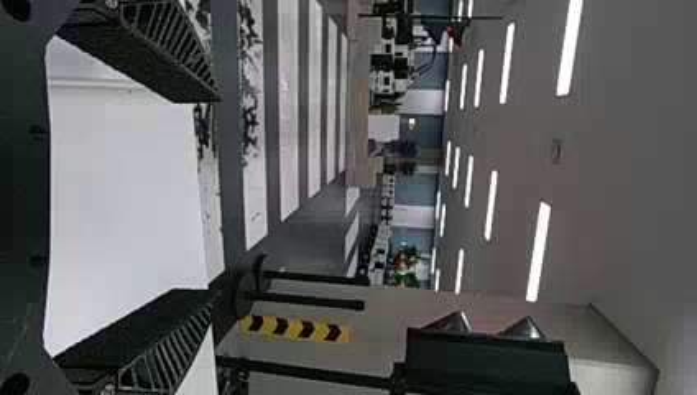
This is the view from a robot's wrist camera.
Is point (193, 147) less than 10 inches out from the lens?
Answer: No.
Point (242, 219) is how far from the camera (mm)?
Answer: Approx. 2530 millimeters.
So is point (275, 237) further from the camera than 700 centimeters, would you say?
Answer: No.
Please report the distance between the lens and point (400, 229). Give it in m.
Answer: Approx. 14.390 meters.
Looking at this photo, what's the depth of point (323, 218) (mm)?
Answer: Approx. 5033 millimeters.
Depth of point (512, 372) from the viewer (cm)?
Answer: Approx. 159.1 centimeters.
